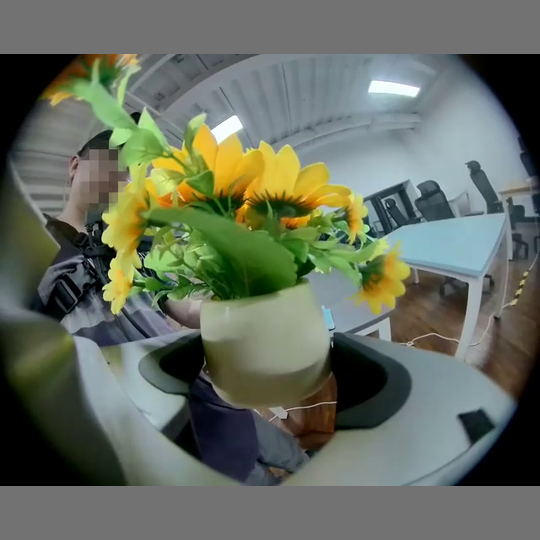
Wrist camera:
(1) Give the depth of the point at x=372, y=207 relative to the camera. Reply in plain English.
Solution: Measured from the camera, the point at x=372, y=207 is 7ft away.
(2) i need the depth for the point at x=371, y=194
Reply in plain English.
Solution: The range from the camera to the point at x=371, y=194 is 6ft.
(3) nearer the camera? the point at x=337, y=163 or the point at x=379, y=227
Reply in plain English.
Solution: For the point at x=337, y=163 versus the point at x=379, y=227, closer to the camera is the point at x=337, y=163.
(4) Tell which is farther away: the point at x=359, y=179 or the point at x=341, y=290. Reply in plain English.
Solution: Between the point at x=359, y=179 and the point at x=341, y=290, the one lying at greater depth is the point at x=359, y=179.
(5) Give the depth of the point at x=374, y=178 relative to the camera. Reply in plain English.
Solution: The point at x=374, y=178 is at a depth of 6ft.
